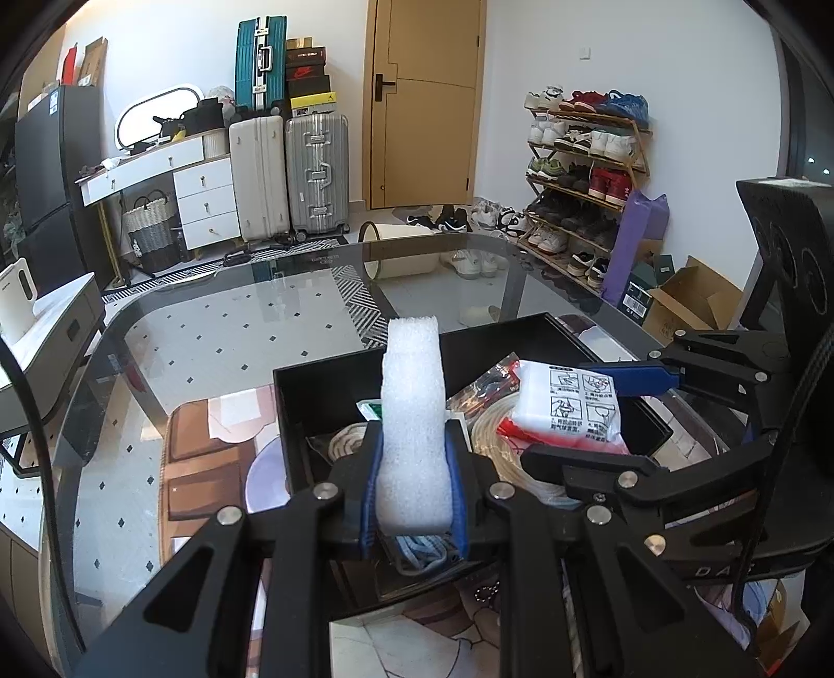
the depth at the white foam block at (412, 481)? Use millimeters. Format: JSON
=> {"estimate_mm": 96}
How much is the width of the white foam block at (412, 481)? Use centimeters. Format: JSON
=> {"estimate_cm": 2.2}
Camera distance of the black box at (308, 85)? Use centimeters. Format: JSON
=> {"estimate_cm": 125.8}
